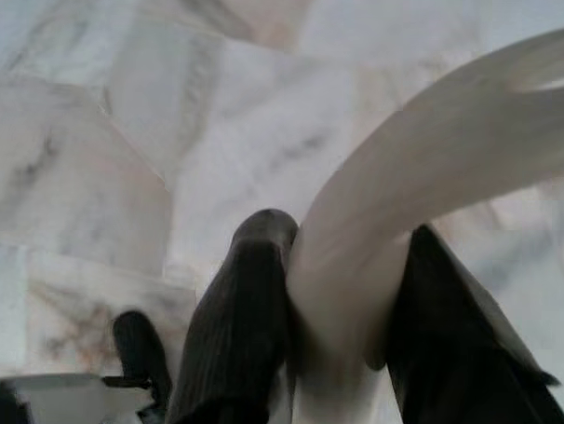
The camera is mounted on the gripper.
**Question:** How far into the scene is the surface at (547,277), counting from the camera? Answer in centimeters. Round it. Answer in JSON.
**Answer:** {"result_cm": 61}

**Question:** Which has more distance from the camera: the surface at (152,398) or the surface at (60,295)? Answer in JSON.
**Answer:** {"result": "surface at (60,295)"}

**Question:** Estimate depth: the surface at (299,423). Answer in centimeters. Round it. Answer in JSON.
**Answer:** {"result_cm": 7}

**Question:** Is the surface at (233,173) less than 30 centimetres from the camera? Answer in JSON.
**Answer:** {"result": false}

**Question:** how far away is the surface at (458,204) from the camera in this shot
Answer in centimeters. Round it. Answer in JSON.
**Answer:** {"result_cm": 7}

